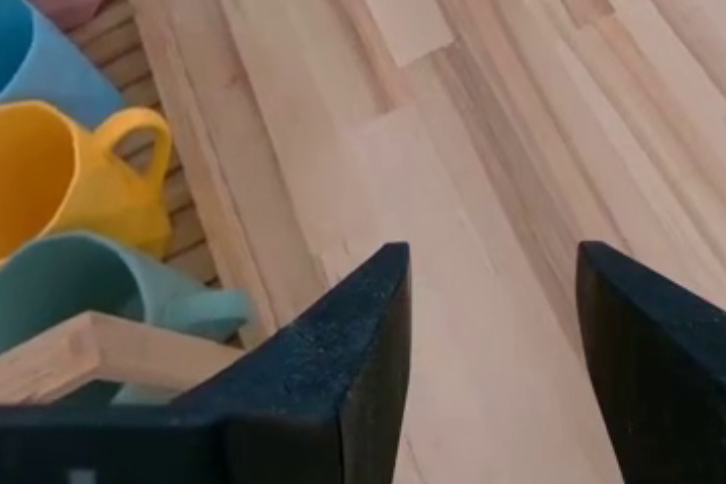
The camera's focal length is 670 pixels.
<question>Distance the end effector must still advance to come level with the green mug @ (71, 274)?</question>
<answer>around 6.9 in</answer>
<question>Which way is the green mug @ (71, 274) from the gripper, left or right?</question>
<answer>left</answer>
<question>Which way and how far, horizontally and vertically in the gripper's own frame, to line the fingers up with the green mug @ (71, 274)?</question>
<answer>left: 7.3 in; down: 4.2 in</answer>
